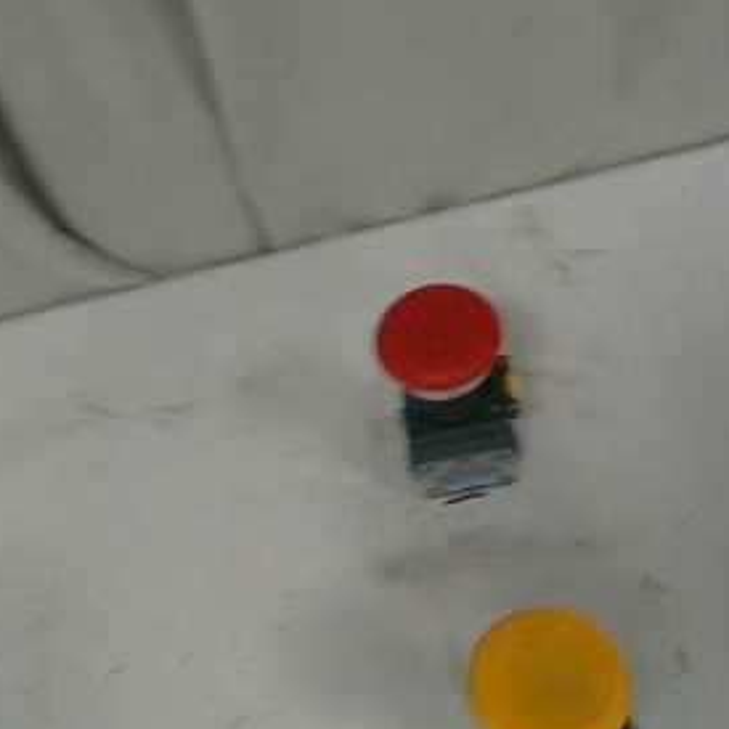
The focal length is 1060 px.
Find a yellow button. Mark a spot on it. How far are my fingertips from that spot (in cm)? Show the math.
Where the fingertips would meet: pixel (362, 626), depth ≈ 10.0 cm
Yellow button: pixel (544, 690), depth ≈ 24.6 cm
Forward = object depth - fingertip depth = 24.6 - 10.0 = 14.6 cm
Right of the fingertips ≈ 5.4 cm
Down from the fingertips ≈ 4.8 cm
Total distance = √(forward² + right² + down²) = √(14.6² + 5.4² + 4.8²) = 16.3 cm
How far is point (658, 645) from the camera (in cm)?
31.9
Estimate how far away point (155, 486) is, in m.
0.399
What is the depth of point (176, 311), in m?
0.444
